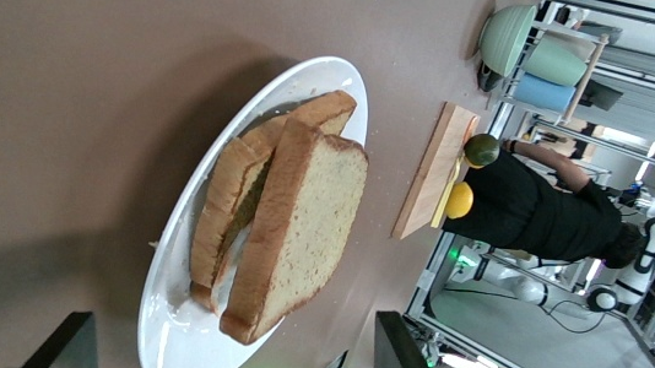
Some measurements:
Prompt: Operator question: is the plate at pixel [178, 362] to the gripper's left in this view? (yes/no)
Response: yes

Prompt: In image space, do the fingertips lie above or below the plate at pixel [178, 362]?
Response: above

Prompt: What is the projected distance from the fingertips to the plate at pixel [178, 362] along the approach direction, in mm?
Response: 108 mm

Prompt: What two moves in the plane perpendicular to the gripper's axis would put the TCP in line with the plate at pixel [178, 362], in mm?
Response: 42 mm left, 78 mm down

